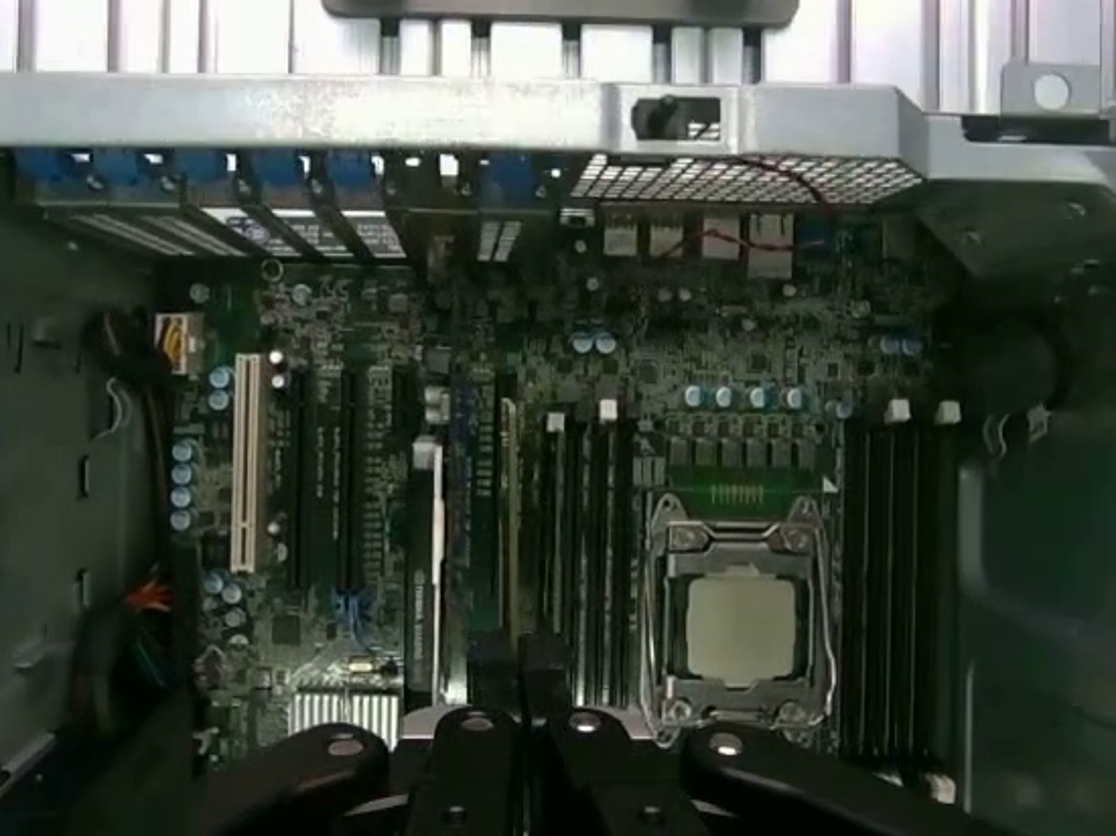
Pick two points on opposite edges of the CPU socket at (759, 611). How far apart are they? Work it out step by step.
Actual span ≈ 7.6 cm
Opposite edges: (641, 615), (828, 610)
Span in the image = sqrt((828 - 641)^2 + (615 - 610)^2) = 187 px
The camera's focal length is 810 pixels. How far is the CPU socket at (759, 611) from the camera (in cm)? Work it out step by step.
Distance = focal length * actual span / span in the image = 810 * 7.6 / 187 = 32.9 cm
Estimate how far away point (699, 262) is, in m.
0.316
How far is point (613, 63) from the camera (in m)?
0.350
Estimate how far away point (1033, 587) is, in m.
0.286
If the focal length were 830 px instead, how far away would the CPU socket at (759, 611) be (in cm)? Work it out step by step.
Distance = focal length * actual span / span in the image = 830 * 7.6 / 187 = 33.7 cm
